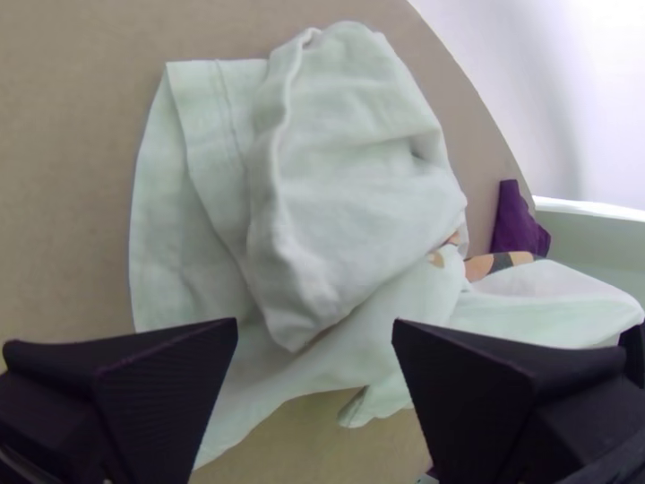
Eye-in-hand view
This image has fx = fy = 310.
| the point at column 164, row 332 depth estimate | 7.2 cm |
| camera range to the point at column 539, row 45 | 30.7 cm |
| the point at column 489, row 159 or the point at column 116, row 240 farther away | the point at column 489, row 159 |
